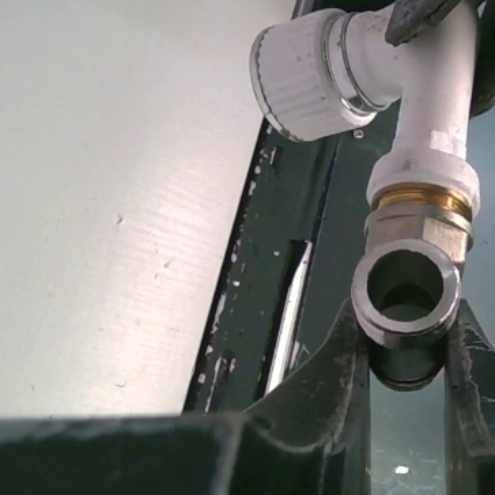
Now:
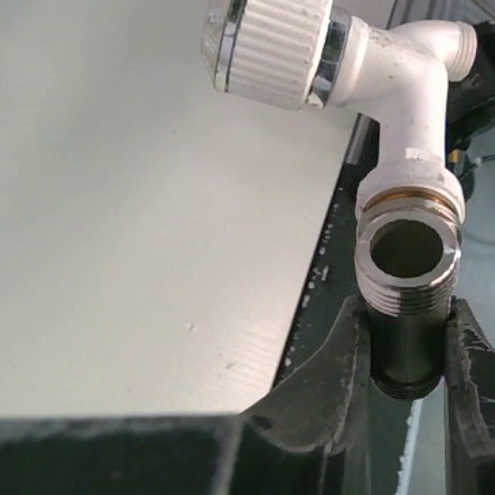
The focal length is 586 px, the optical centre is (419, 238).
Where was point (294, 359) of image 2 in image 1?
[240, 255]
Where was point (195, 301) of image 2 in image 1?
[121, 188]
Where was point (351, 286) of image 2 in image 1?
[302, 170]
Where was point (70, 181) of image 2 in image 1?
out of view
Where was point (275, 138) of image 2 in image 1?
out of view
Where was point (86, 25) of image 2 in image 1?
out of view
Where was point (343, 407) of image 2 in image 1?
on the gripper
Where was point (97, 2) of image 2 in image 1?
out of view
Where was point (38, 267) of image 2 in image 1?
out of view
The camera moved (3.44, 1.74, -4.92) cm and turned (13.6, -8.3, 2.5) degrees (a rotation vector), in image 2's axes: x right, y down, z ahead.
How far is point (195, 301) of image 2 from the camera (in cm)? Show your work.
Match in image 1: (121, 188)
Lens distortion: small
Corrected for the turn = (121, 188) rotated by (-13.6, 8.3, -2.5) degrees = (220, 338)
Shift in y = 338 − 301 = 37 px
Pixels from centre = 338 − 238 = 100 px
Depth = (focal length × move down − pixels from centre × move ahead) / shift = (586 × 1.74 − 100 × (-4.92)) / 37 = (1019.64 − (-492)) / 37 = 1511.64 / 37 = 40.9 cm
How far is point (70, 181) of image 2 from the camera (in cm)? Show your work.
Match in image 1: out of view, so can't triangulate
Depth ≈ 39.2 cm
